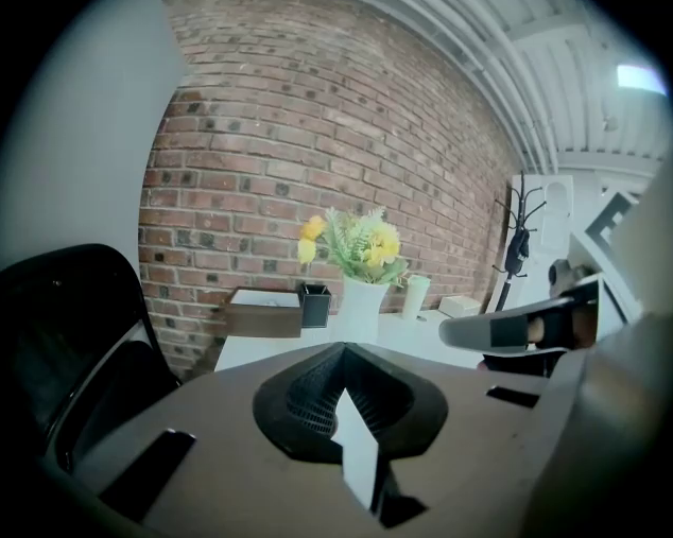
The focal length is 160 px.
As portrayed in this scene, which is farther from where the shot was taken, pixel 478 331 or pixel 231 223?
pixel 231 223

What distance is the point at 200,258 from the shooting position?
0.40 m

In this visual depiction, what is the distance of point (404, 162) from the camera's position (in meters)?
0.54

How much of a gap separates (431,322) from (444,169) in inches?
28.95

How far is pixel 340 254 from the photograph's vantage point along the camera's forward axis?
226 mm

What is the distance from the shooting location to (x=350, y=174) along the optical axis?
19.02 inches

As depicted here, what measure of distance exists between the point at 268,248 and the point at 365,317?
0.36 metres

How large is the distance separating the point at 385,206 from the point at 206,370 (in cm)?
95.6

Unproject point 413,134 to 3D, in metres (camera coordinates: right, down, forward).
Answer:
(0.323, -0.571, 0.515)

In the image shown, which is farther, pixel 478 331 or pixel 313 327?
pixel 313 327

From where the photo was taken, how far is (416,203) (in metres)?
0.60

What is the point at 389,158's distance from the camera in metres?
0.51

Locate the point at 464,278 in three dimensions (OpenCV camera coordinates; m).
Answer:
(0.841, 0.065, 0.886)

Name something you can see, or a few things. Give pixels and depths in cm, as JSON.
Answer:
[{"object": "flowers", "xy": [359, 244], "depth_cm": 21.9}]

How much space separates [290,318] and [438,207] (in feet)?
2.56

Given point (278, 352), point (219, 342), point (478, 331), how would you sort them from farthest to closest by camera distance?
1. point (219, 342)
2. point (278, 352)
3. point (478, 331)

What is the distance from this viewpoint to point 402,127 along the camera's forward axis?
0.49 metres

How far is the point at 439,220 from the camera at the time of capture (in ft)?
2.21
